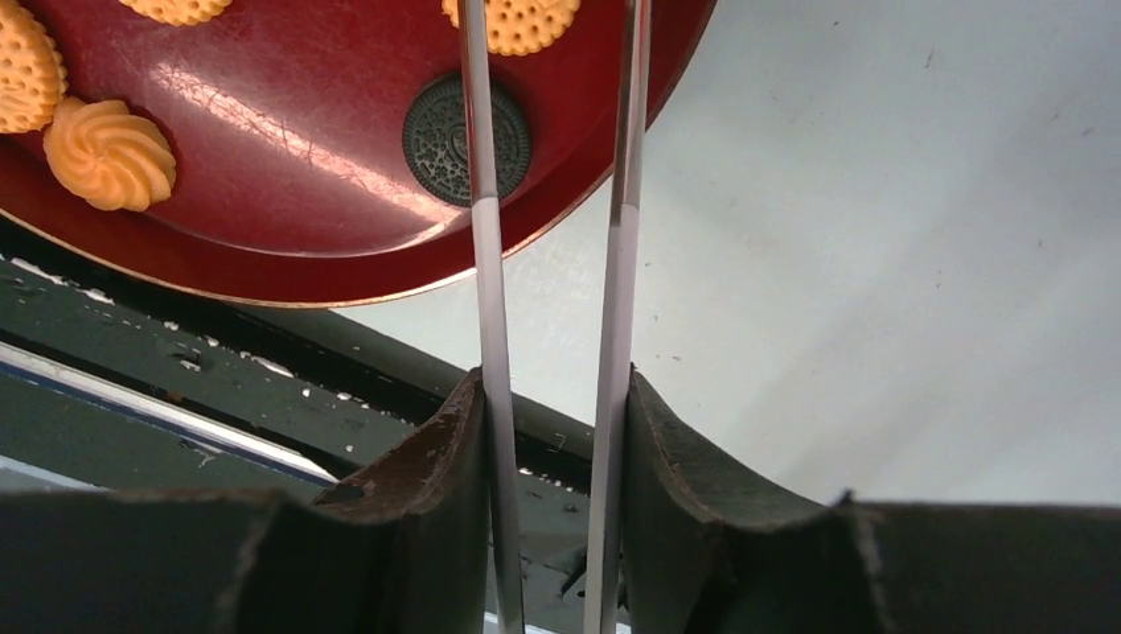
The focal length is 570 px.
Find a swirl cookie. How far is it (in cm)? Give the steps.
Position in the image: (106, 148)
Opposite edges: (107, 209), (112, 101)
Size in pixels = √((112 - 107)² + (209 - 101)²) = 108 px
Actual size ≈ 3.9 cm
Distance = focal length · actual size / size in pixels = 570 · 3.9 / 108 = 20.6 cm
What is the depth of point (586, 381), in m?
0.276
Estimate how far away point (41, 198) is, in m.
0.207
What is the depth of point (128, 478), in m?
0.294
